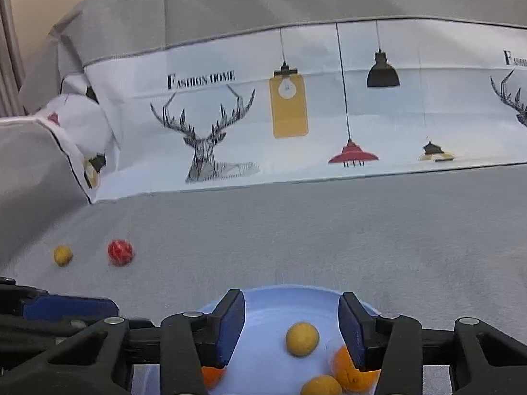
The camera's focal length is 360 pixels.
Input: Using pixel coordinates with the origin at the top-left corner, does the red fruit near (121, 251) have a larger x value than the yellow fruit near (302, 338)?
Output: No
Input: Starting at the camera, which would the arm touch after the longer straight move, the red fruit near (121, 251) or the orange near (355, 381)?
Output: The red fruit
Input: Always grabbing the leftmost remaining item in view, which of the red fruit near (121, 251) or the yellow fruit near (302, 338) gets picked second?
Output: The yellow fruit
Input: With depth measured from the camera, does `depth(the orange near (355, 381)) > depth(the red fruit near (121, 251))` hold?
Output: No
